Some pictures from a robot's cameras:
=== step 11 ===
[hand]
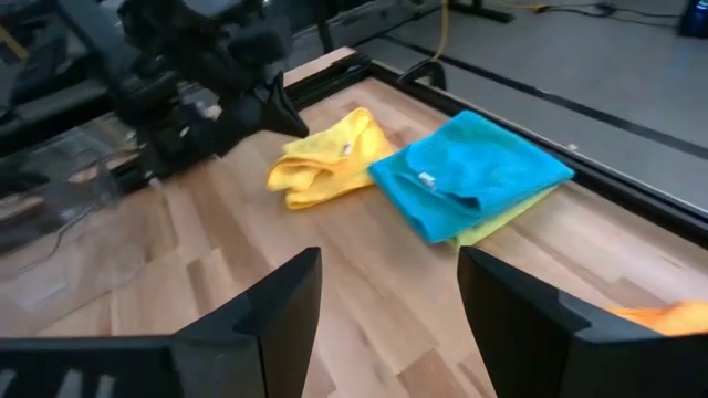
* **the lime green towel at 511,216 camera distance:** 373 mm
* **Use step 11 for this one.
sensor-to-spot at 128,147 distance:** 666 mm
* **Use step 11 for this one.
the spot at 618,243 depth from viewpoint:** 329 mm
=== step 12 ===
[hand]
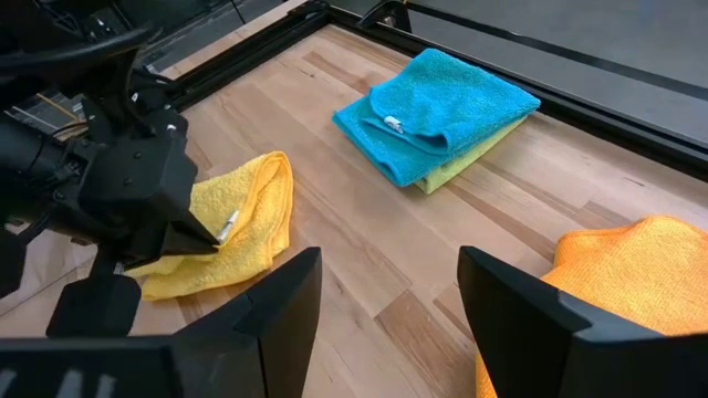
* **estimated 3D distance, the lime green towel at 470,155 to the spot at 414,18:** 2418 mm
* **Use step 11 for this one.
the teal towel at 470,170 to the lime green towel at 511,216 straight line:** 64 mm
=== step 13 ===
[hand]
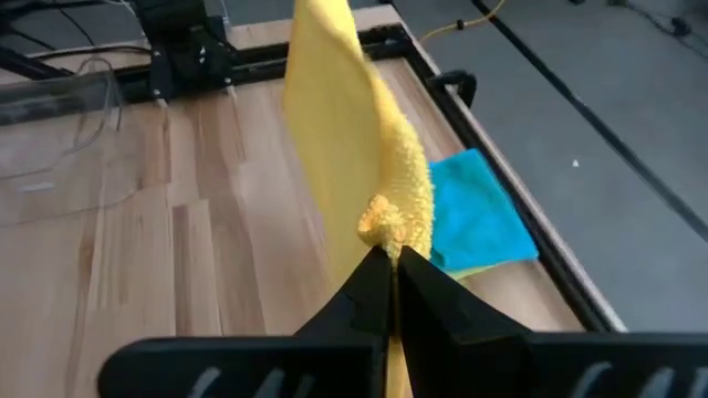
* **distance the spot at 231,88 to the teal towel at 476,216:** 432 mm
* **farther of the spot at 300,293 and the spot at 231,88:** the spot at 231,88
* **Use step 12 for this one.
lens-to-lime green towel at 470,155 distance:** 357 mm
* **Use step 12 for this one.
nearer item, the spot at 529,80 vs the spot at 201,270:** the spot at 201,270
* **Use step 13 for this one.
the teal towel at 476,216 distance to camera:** 419 mm
